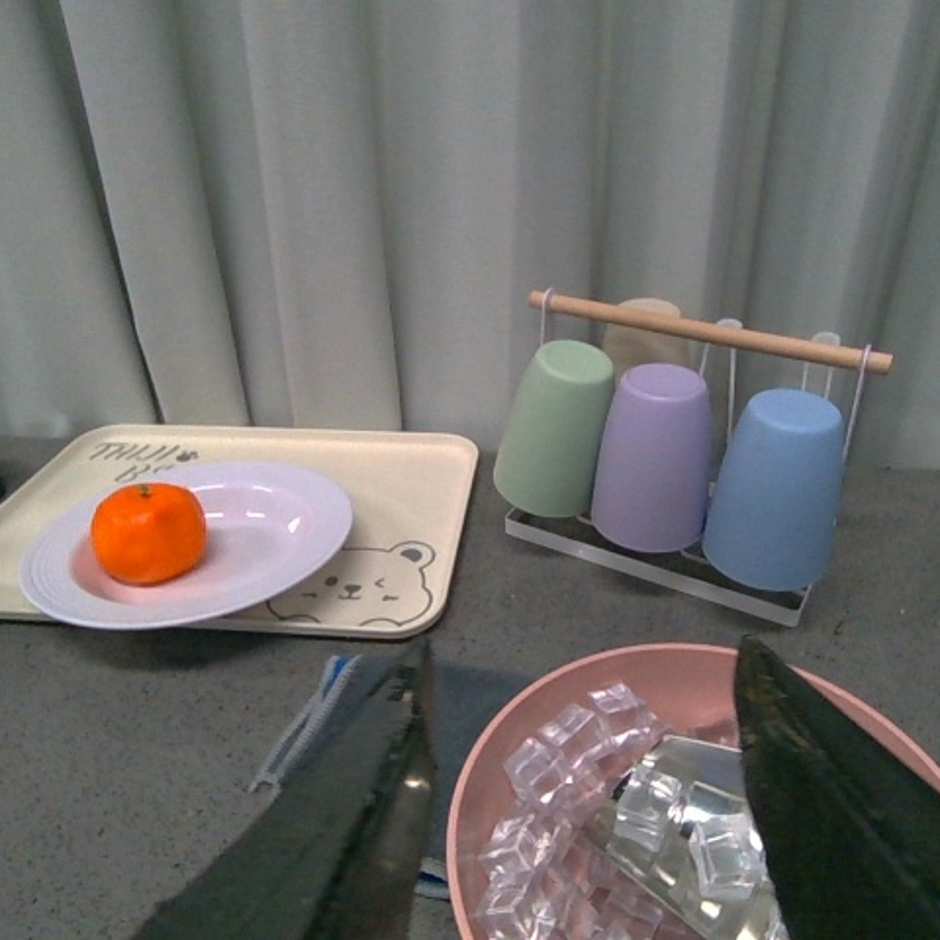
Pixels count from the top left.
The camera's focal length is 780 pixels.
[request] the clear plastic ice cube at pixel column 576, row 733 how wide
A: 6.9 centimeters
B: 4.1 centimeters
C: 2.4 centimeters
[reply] C
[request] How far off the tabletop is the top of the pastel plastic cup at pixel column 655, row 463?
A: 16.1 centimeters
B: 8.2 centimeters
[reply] A
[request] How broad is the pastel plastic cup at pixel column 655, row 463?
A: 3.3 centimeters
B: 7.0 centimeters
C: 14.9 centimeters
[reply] B
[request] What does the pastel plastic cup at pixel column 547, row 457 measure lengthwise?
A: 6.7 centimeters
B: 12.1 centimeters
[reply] B
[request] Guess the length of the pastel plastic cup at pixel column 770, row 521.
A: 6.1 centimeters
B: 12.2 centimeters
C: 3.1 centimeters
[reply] B
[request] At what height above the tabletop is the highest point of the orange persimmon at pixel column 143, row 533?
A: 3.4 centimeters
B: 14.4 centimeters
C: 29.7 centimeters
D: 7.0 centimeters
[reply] D
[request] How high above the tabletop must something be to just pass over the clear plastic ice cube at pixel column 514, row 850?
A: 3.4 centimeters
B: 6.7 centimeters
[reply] B
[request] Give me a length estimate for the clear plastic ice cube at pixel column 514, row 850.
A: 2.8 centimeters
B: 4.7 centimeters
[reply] A
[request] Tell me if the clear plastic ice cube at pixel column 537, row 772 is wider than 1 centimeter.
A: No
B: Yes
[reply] B
